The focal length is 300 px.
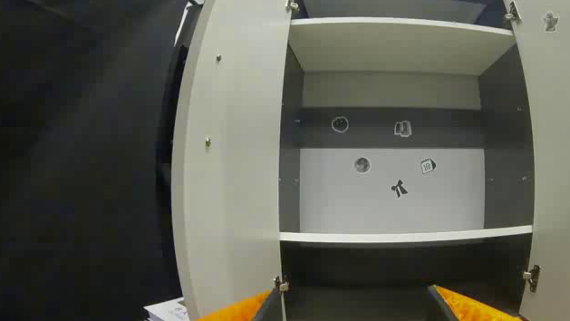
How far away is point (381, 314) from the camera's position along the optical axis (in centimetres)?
47.3

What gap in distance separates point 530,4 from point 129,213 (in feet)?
3.932

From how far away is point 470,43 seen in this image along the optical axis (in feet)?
1.597

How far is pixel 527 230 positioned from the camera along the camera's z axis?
356 mm

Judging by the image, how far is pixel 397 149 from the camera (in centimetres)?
70.3

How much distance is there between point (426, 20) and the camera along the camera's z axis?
46.8 centimetres

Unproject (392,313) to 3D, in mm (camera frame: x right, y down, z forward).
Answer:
(192, 344, 467)

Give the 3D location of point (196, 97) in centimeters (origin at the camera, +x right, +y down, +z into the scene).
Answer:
(-8.6, -6.6, 25.9)

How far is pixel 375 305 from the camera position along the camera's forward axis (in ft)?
1.700

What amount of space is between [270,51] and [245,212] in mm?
286

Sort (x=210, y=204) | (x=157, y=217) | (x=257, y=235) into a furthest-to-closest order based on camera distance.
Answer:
(x=157, y=217) > (x=257, y=235) > (x=210, y=204)

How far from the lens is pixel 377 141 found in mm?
717

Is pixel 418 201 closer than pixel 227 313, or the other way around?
pixel 227 313

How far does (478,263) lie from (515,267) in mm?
204

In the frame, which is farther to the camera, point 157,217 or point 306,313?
point 157,217

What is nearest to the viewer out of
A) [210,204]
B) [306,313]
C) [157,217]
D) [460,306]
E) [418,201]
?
[460,306]

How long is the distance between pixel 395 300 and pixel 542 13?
0.726 meters

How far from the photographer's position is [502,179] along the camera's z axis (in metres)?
0.510

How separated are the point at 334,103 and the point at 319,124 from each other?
76 millimetres

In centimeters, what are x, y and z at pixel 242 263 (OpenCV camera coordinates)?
(-6.0, 14.4, 34.5)

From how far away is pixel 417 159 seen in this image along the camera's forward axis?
686 mm

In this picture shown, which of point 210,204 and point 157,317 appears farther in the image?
point 157,317

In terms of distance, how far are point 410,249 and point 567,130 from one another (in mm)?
494
